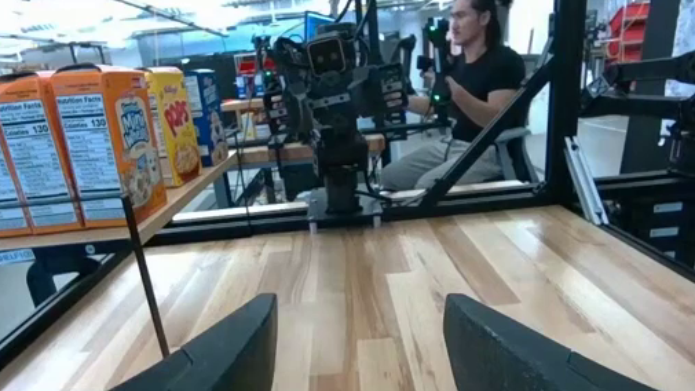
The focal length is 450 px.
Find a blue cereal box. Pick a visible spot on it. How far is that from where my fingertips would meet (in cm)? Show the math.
Where the fingertips would meet: at (368, 316), depth ≈ 11.0 cm
Blue cereal box: at (205, 101), depth ≈ 58.6 cm
Forward = object depth - fingertip depth = 58.6 - 11.0 = 47.6 cm
Right of the fingertips ≈ -17.0 cm
Down from the fingertips ≈ -20.0 cm
Distance = sqrt(forward^2 + right^2 + down^2) = sqrt(47.6^2 + (-17.0)^2 + (-20.0)^2) = 54.4 cm
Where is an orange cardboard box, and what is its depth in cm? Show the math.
Position in the image: (22, 94)
Edges: (18, 73), (50, 231)
Apparent size = sqrt((50 - 18)^2 + (231 - 73)^2) = 161 px
Physical size ≈ 12.1 cm
Depth = focal length * physical size / apparent size = 450 * 12.1 / 161 = 33.8 cm
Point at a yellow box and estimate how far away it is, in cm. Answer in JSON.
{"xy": [168, 95], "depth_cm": 48.2}
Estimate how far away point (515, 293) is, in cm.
48.9
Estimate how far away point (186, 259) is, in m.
0.697
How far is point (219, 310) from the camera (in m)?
0.525
